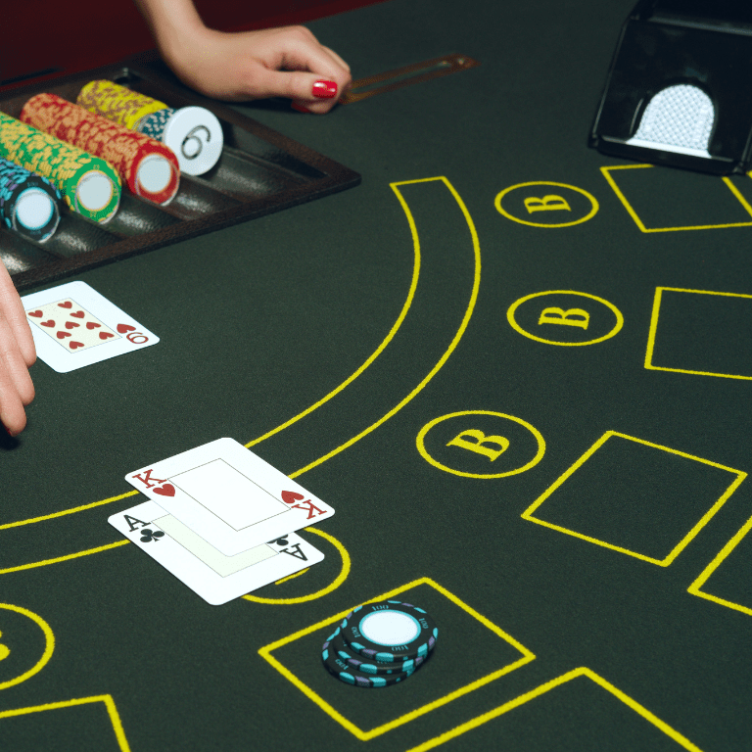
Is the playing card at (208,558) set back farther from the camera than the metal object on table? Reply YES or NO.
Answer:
NO
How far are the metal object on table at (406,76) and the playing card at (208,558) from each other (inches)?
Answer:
~25 inches
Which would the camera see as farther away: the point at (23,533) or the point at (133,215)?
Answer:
The point at (133,215)
